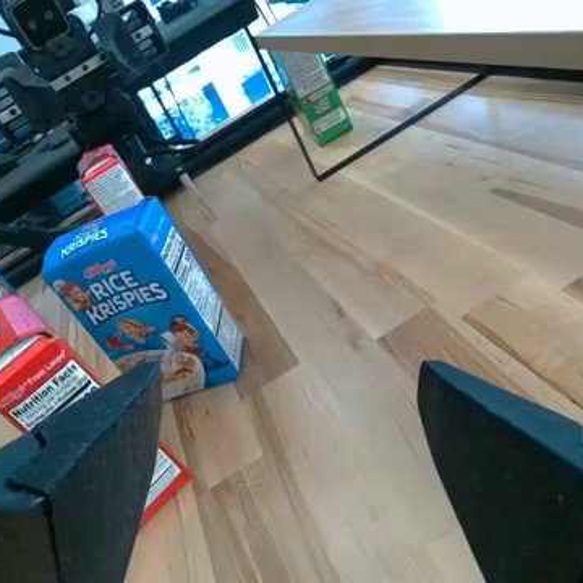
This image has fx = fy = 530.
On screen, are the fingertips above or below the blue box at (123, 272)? The fingertips appear below the blue box at (123, 272) in the photo.
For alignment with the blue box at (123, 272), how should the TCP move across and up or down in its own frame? The sideways and vertical offset from the gripper's axis to the blue box at (123, 272) is 82mm left and 40mm down.
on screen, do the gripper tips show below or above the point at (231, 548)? The gripper tips appear above the point at (231, 548) in the photo.
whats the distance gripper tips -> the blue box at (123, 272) From the end effector fingertips to the blue box at (123, 272) it is 213mm.
